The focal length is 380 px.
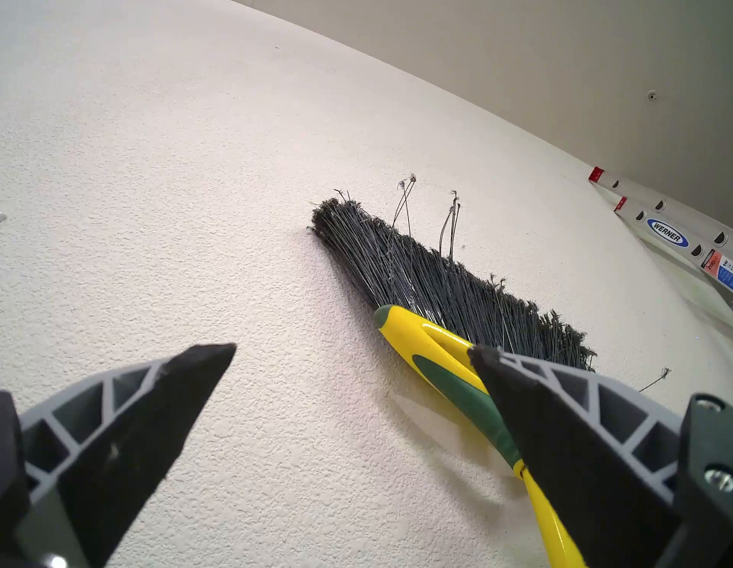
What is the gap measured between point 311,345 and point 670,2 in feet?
7.660

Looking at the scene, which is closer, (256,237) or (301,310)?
(301,310)

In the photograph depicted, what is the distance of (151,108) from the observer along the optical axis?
1.817 ft

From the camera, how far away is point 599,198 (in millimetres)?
1406

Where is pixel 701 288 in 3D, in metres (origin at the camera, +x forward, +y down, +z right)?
(1.109, 0.032, 1.119)

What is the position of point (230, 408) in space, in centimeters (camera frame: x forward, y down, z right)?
(27.2, 9.3, -10.0)

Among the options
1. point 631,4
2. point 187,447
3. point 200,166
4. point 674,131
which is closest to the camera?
point 187,447

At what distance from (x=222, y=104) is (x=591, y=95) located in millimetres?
1942

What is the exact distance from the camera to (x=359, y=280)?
40.3 centimetres

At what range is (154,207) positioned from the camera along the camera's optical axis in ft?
1.280

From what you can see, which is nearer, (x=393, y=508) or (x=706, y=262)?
(x=393, y=508)

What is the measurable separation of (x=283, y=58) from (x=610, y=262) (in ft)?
3.753

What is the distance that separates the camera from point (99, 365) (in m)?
0.249

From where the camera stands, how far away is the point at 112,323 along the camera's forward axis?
0.276m

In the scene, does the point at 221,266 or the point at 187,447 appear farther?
the point at 221,266

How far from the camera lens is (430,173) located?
0.815 meters

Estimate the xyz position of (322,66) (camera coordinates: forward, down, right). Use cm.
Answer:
(124.0, -77.3, -15.2)

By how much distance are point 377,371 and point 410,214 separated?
13.68 inches

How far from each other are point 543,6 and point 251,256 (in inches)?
78.72

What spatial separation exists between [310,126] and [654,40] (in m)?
1.951

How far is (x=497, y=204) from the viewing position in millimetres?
840

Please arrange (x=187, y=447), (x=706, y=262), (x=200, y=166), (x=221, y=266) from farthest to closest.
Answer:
(x=706, y=262), (x=200, y=166), (x=221, y=266), (x=187, y=447)

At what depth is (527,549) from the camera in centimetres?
27.8
